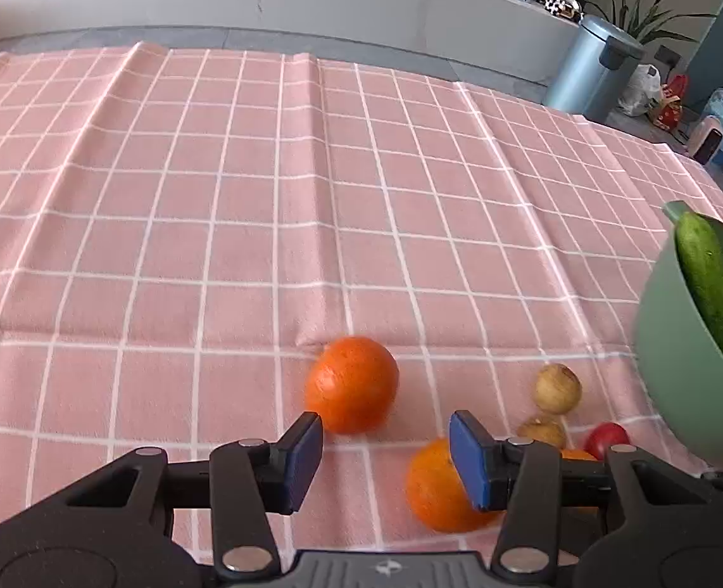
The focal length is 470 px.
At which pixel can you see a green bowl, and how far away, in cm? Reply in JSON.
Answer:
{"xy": [684, 386], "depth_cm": 21.6}

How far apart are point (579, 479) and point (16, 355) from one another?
241 mm

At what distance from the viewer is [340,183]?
0.320m

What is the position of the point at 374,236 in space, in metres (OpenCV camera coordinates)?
(0.008, -0.036, 0.294)

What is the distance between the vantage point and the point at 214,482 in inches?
3.34

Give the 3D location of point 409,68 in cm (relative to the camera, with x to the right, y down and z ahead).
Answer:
(15.1, -75.7, 144.8)

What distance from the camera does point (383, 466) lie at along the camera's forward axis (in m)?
0.202

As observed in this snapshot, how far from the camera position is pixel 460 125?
416mm

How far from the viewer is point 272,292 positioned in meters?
0.249

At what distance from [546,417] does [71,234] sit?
11.44 inches

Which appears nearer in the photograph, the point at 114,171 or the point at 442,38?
the point at 114,171

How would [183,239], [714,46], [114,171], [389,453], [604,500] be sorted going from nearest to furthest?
[604,500]
[389,453]
[183,239]
[114,171]
[714,46]

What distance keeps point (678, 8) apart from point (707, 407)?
238.5 centimetres

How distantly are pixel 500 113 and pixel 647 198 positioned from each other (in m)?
0.186

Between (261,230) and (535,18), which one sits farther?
(535,18)

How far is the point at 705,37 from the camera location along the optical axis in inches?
65.51

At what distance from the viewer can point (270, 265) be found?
10.26 inches

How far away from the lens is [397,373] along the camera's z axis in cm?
19.9
